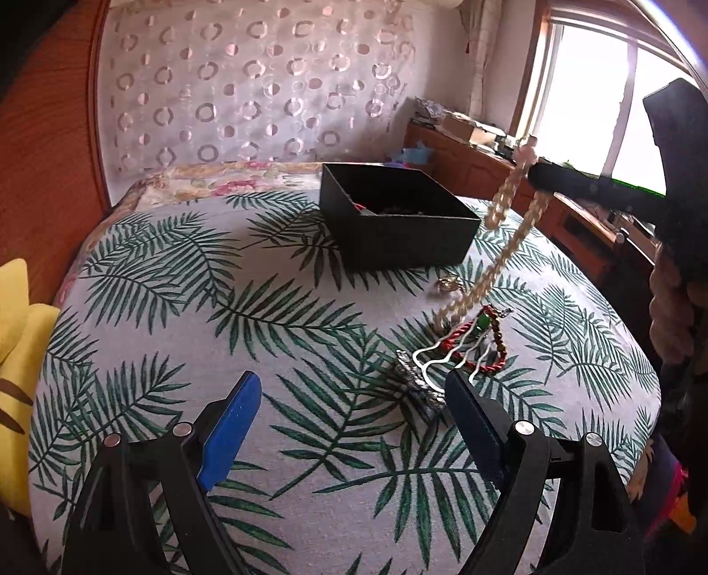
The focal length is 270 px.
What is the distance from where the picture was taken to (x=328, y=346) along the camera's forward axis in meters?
0.176

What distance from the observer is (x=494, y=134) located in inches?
55.96

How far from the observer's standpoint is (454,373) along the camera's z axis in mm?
104

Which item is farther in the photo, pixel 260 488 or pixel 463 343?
pixel 463 343

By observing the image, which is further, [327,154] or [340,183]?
[327,154]

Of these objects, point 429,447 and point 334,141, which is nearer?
point 429,447

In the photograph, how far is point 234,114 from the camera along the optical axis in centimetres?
143.7

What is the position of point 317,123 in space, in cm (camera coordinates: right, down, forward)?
(-26.6, -132.6, 171.0)

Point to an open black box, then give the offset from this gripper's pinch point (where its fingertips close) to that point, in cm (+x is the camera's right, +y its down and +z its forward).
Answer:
(398, 220), offset (3.6, -9.7, 7.4)

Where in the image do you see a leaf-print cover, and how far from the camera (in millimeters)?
(221,310), 181 millimeters

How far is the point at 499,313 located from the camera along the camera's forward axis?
225 mm

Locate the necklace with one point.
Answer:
(509, 251)

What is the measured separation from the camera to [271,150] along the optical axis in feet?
5.740

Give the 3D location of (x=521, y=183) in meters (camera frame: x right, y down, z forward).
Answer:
(0.909, -0.636, 1.170)

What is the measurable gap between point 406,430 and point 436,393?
1.08 inches

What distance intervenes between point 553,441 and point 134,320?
25.3 cm

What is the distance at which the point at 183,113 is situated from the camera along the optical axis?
126.5 cm

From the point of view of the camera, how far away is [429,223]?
21.6 centimetres

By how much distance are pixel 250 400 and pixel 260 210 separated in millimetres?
250

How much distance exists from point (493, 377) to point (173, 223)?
35.0 centimetres
